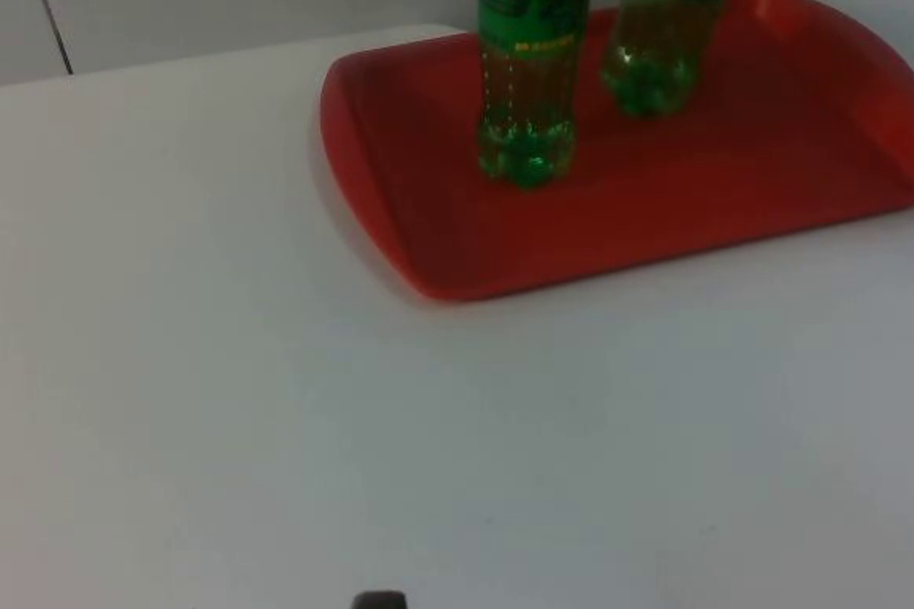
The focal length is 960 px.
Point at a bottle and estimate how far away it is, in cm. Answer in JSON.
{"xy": [531, 33], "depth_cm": 52.7}
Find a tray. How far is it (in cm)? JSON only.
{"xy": [804, 130], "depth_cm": 65.1}
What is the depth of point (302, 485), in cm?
47.6
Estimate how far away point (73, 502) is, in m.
0.472
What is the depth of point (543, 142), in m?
0.597
